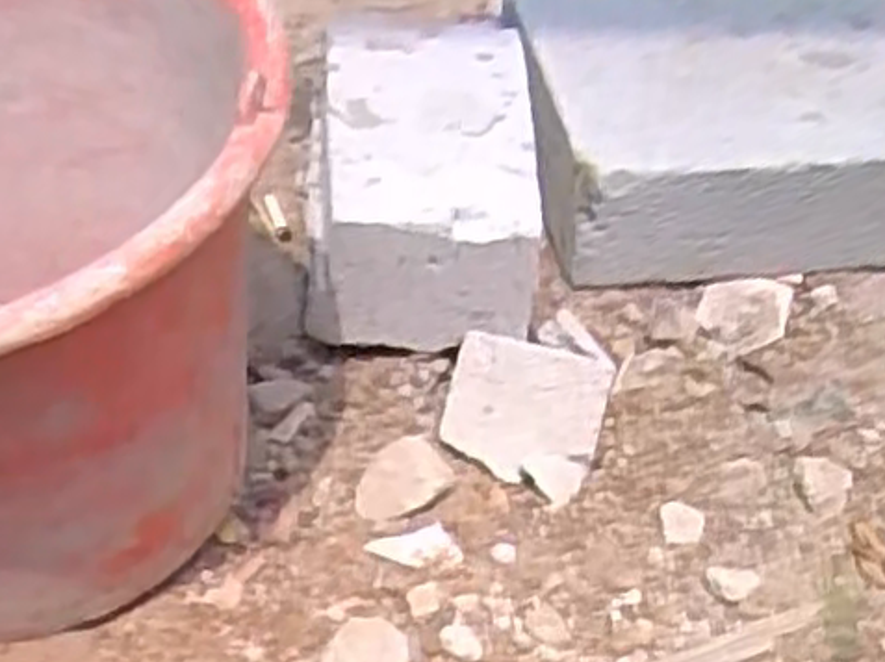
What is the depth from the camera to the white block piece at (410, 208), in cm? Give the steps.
Edges: (423, 25), (423, 353)
True size across the view ≈ 17.4 cm
Size in the image = 353 - 25 = 328 px
Focal length ≈ 1310 px
Depth = focal length * true size / size in the image = 1310 * 17.4 / 328 = 69.5 cm
